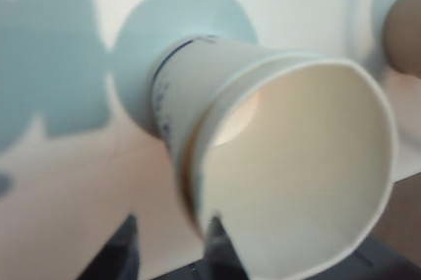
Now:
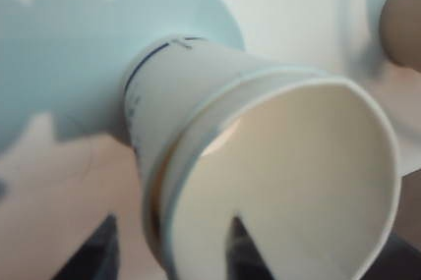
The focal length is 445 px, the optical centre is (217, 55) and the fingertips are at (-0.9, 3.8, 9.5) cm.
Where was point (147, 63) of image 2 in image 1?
[173, 57]
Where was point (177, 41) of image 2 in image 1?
[200, 38]
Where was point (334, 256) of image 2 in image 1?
[335, 227]
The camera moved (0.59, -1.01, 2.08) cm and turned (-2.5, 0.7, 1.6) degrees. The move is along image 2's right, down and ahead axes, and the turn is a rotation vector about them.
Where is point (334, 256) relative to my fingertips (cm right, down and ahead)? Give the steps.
Same point in image 1: (335, 227)
Lens distortion: small
Corrected for the turn = (335, 227) rotated by (2.5, -0.7, -1.6) degrees = (332, 201)
Parallax in y = 201 - 256 = -55 px
Pixels from centre = 201 - 55 = 146 px
Depth = (focal length * move down - pixels from centre * move ahead) / parallax = (445 * (-1.01) - 146 * 2.08) / (-55) = (-449.45 - 303.68) / (-55) = -753.13 / (-55) = 13.7 cm
Right of the camera = (x - centre x) * depth / focal length = (334 - 217) * 13.7 / 445 = 3.6 cm
Down from the camera = (y - centre y) * depth / focal length = (256 - 55) * 13.7 / 445 = 6.2 cm
Offset = (right, down, depth) - fingertips = (3.6, 6.2, 13.7) - (-0.9, 3.8, 9.5) = (4.5, 2.4, 4.2) cm
Between the fingers? no
